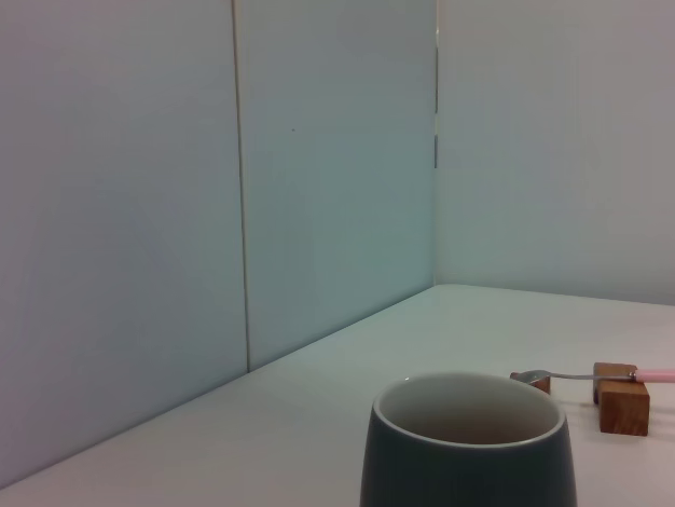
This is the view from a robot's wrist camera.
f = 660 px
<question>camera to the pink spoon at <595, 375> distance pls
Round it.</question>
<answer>48 cm</answer>
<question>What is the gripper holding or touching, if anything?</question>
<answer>Can't tell; gripper not in view</answer>
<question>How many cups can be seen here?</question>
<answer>There is one cup.</answer>
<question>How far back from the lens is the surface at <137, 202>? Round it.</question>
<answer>47 cm</answer>
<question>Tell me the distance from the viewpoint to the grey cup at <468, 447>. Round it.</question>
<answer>24 cm</answer>
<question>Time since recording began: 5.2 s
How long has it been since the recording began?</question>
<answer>It has been 5.2 seconds since the recording began.</answer>
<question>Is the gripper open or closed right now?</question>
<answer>I can't tell, because no gripper fingers are visible in the photo.</answer>
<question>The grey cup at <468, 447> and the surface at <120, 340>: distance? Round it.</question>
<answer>30 cm</answer>
